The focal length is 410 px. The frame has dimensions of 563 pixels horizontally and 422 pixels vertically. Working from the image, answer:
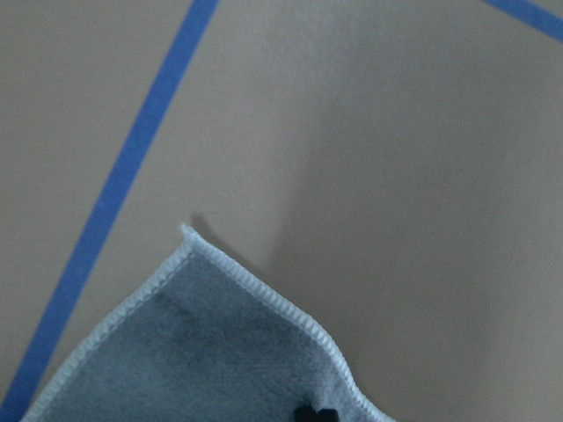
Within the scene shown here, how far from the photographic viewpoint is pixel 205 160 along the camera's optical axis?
0.17m

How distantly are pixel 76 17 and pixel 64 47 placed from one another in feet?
0.05

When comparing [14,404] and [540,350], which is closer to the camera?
[14,404]

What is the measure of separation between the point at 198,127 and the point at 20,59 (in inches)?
3.06

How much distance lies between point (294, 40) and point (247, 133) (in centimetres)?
4.6

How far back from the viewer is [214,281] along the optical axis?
16.9cm

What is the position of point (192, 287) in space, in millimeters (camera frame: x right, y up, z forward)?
(-37, -32, 168)

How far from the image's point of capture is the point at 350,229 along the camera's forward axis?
17.7 centimetres

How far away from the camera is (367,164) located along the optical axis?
0.588 ft

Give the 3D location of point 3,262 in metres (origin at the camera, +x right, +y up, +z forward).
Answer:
(-0.113, -0.021, 0.164)

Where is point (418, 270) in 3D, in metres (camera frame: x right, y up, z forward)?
(0.060, -0.027, 0.179)

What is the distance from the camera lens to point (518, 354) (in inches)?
7.15

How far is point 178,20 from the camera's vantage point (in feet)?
0.57

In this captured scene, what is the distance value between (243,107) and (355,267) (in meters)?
0.09

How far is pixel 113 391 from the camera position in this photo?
162 millimetres

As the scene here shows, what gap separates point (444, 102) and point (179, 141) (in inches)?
4.67

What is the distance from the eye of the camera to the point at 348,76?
0.590 ft

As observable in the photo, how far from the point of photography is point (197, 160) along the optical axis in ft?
0.57

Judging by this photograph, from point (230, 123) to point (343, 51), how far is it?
0.195 feet
